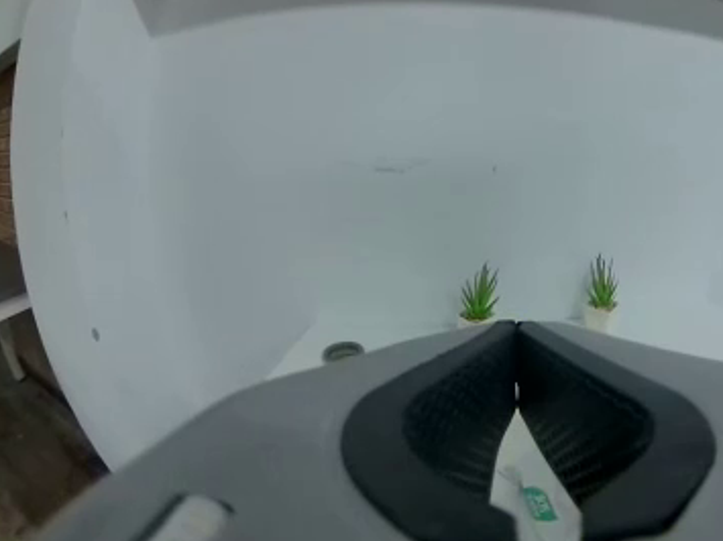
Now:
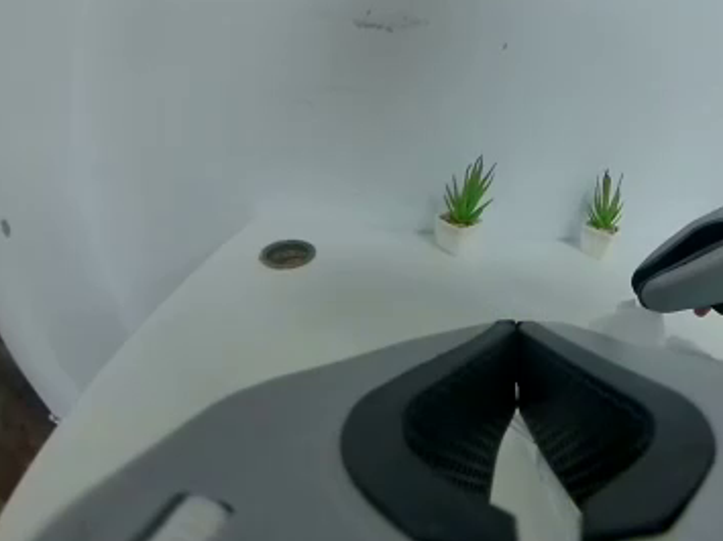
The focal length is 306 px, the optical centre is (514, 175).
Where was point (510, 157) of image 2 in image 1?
[512, 257]
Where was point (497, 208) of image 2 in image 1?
[504, 302]
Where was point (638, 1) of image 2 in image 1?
[602, 105]
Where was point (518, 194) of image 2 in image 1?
[522, 287]
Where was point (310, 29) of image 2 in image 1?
[339, 178]
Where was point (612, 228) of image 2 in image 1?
[609, 306]
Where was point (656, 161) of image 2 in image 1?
[645, 238]
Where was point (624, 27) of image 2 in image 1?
[592, 132]
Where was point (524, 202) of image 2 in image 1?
[529, 293]
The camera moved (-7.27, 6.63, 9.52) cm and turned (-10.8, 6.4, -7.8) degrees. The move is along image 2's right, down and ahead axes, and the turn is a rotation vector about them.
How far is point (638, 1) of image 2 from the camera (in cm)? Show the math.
In image 1: (602, 105)
Lens distortion: too large to triangulate
Depth by eye ≈ 42.8 cm
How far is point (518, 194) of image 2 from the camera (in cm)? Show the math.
In image 1: (522, 287)
Lens distortion: small
With the camera's turn undone = (522, 287) rotated by (10.8, -6.4, 7.8) degrees = (477, 223)
Shift in x = 477 - 518 = -41 px
Pixels from centre = 477 - 514 = -37 px
Depth = (focal length × move right - pixels from centre × move ahead) / shift = (306 × (-7.27) - (-37) × 9.52) / (-41) = (-2224.62 - (-352.24)) / (-41) = -1872.38 / (-41) = 45.7 cm
